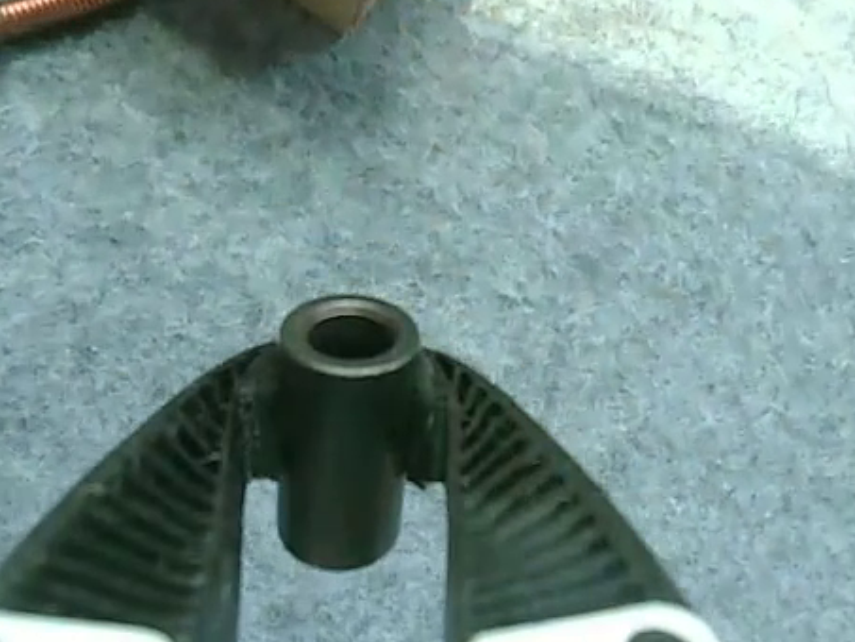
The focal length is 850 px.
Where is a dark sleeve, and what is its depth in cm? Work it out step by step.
Pixel: (340, 439)
Endpoints: (343, 296), (352, 566)
Size in pixels = sqrt((352 - 343)^2 + (566 - 296)^2) = 270 px
Physical size: about 3.7 cm
Distance from the camera = focal length * physical size / size in pixels = 850 * 3.7 / 270 = 11.6 cm
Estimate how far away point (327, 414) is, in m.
0.11
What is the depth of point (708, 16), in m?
0.22
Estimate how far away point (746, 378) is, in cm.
21.9
